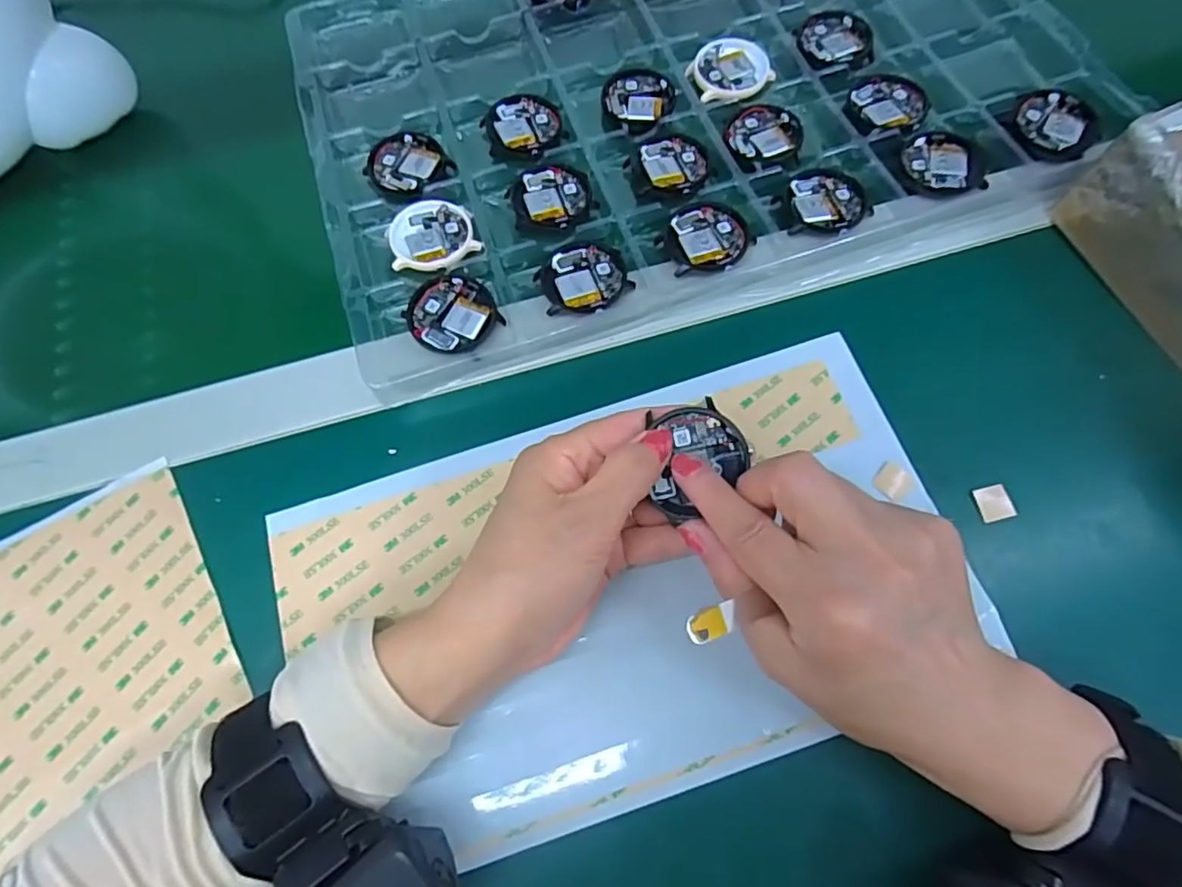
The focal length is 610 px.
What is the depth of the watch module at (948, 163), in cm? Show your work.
Edge pixels: (900, 163), (983, 164)
Actual size ≈ 4.6 cm
Size in the image = sqrt((983 - 900)^2 + (164 - 163)^2) = 83 px
Distance from the camera = focal length * actual size / size in the image = 610 * 4.6 / 83 = 33.8 cm
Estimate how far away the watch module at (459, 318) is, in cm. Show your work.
Edge pixels: (415, 340), (485, 286)
Actual size ≈ 4.6 cm
Size in the image = sqrt((485 - 415)^2 + (340 - 286)^2) = 88 px
Distance from the camera = focal length * actual size / size in the image = 610 * 4.6 / 88 = 31.9 cm
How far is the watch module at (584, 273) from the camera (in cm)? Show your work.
Edge pixels: (543, 294), (623, 261)
Actual size ≈ 4.6 cm
Size in the image = sqrt((623 - 543)^2 + (294 - 261)^2) = 87 px
Distance from the camera = focal length * actual size / size in the image = 610 * 4.6 / 87 = 32.3 cm
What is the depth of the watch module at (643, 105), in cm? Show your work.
Edge pixels: (601, 100), (676, 100)
Actual size ≈ 4.5 cm
Size in the image = 676 - 601 = 75 px
Distance from the camera = focal length * actual size / size in the image = 610 * 4.5 / 75 = 36.6 cm
